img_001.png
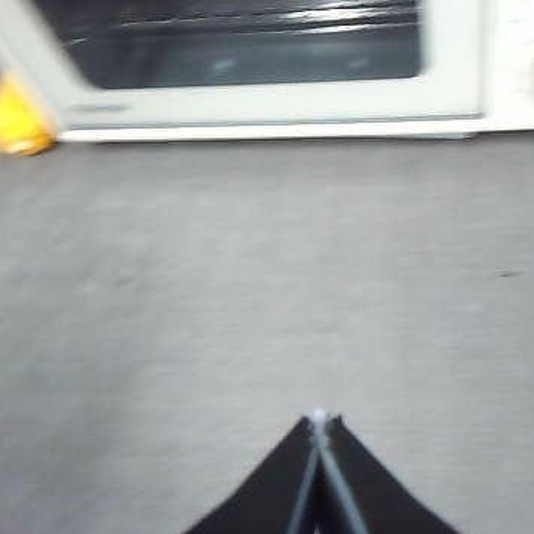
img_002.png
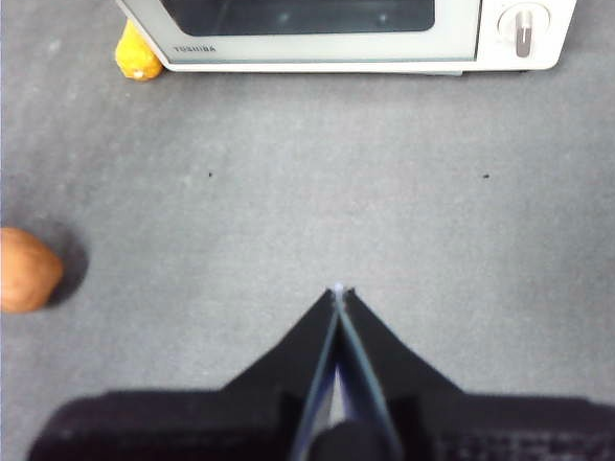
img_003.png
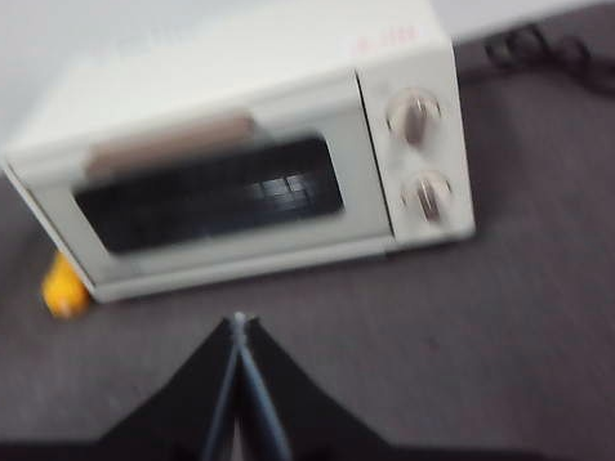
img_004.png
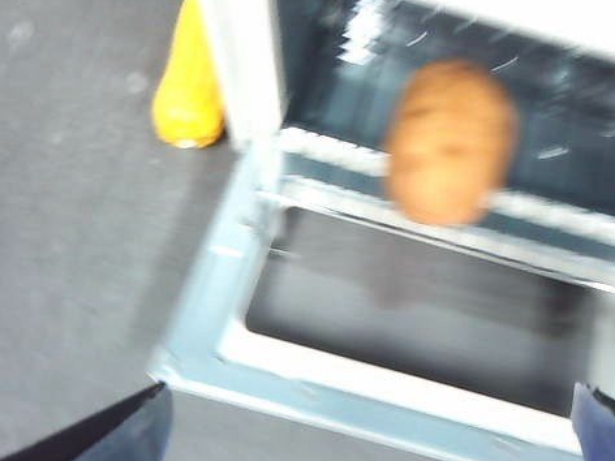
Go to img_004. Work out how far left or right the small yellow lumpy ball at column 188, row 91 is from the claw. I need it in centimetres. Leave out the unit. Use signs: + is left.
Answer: 12.3
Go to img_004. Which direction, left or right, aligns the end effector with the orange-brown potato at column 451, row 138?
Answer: right
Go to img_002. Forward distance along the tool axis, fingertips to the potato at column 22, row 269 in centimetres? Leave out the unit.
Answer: 21.8
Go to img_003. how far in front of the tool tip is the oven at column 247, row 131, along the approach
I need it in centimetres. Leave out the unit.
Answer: 29.2
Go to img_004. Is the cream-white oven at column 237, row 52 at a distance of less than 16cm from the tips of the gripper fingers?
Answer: Nope
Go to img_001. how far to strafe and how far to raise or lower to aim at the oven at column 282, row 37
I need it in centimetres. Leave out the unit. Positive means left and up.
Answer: 2.3, 7.2
